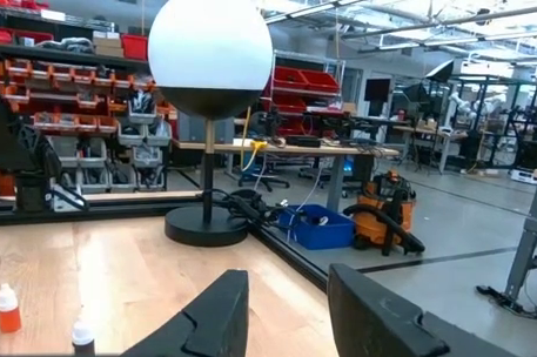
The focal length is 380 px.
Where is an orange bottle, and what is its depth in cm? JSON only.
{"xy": [8, 310], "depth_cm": 38.0}
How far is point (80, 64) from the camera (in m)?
2.238
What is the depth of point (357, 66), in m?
5.364
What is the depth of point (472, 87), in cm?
521.5
